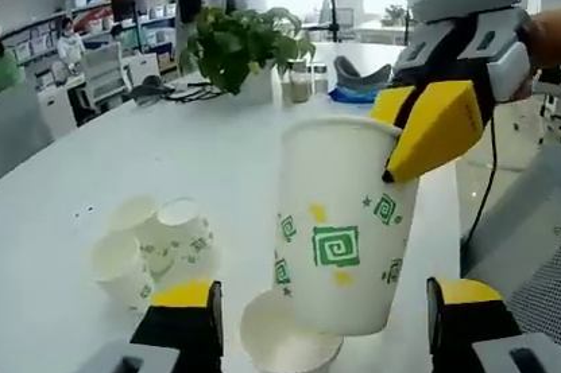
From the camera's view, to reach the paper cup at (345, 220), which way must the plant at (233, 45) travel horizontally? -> right
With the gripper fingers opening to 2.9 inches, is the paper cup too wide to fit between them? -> no
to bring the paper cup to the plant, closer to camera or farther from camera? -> farther
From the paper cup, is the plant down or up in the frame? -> up
